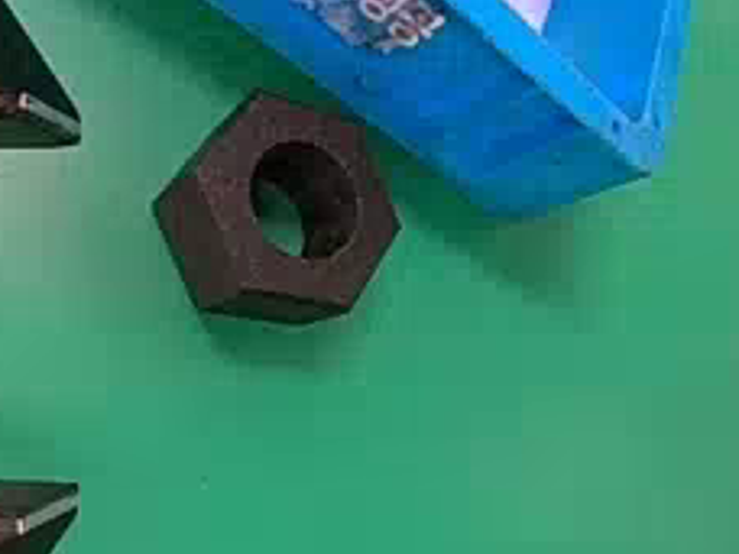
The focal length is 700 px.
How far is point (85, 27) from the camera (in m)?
0.295
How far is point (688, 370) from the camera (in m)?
0.503
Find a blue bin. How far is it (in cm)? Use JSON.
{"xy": [533, 108], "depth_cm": 32.6}
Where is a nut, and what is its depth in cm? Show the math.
Location: (290, 147)
Edge pixels: (198, 305), (365, 138)
Size in pixels = √((365 − 198)² + (305 − 138)²) = 236 px
True size ≈ 10.2 cm
Depth = focal length × true size / size in pixels = 700 × 10.2 / 236 = 30.3 cm
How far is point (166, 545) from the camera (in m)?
0.284
